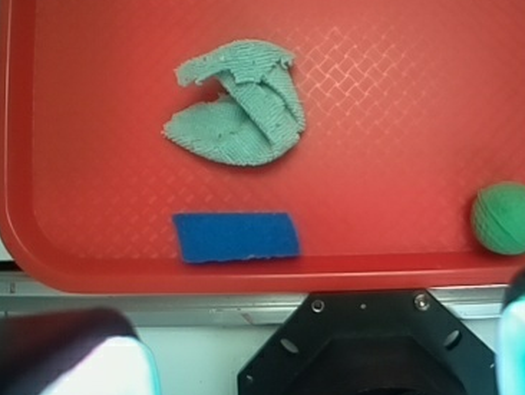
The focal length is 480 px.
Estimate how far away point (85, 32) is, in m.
0.318
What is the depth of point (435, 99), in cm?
31.8
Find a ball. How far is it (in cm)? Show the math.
Pixel: (509, 219)
Edge pixels: (508, 183), (508, 254)
Size in pixels = 254 - 183 = 71 px
True size ≈ 4.5 cm
Depth = focal length * true size / size in pixels = 480 * 4.5 / 71 = 30.4 cm
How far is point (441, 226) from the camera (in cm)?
31.4
